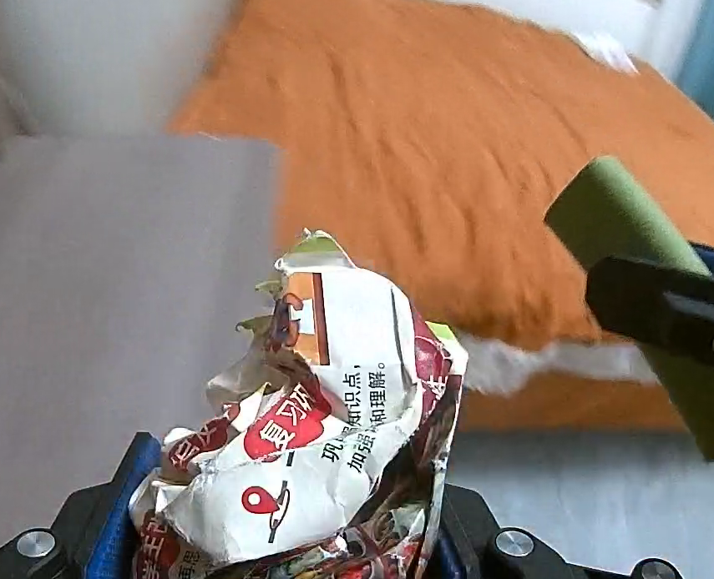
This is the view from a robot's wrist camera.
direct distance the surface at [603, 558]–the surface at [579, 559]: 6.9 centimetres.
distance between the surface at [450, 62] and the surface at [674, 80]: 183.3 centimetres.
the surface at [174, 326] ↔ the surface at [77, 7] distance: 50.0 centimetres.
distance from camera to the surface at [579, 559]: 94.2 centimetres.
the surface at [330, 553] range from camera: 7.7 centimetres.
